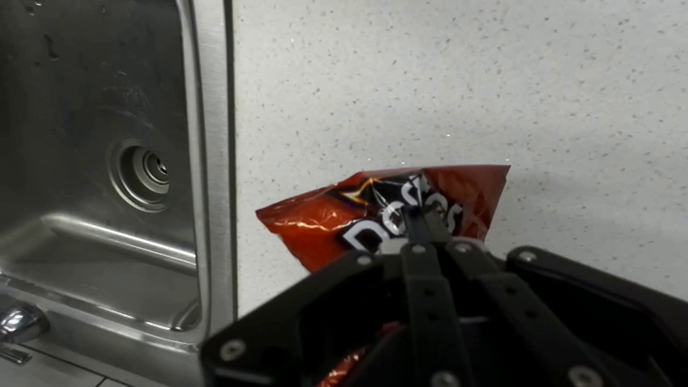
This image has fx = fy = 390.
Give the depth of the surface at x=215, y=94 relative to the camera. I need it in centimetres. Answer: approximately 34.0 centimetres
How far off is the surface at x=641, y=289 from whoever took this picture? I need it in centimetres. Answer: approximately 10.4 centimetres
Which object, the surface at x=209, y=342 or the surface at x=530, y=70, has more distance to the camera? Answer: the surface at x=530, y=70
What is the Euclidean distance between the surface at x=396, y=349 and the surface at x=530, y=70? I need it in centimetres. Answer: approximately 24.3 centimetres
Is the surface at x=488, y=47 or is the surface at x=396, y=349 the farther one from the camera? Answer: the surface at x=488, y=47
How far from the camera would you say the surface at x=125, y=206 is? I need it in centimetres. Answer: approximately 59.7 centimetres
